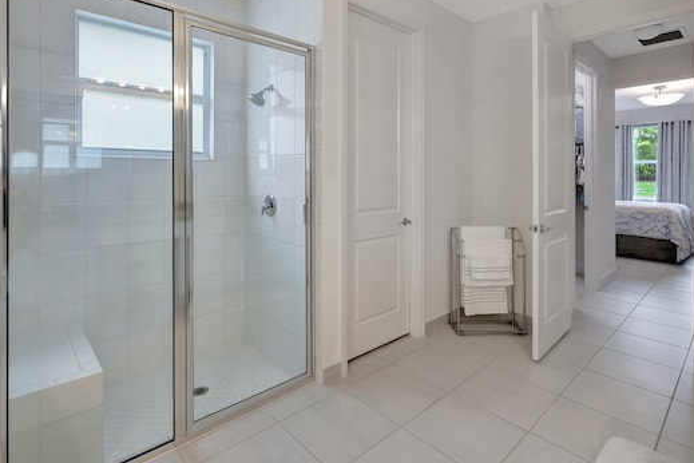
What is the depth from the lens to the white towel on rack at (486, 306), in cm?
296.5
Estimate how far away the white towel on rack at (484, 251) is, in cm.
291.4
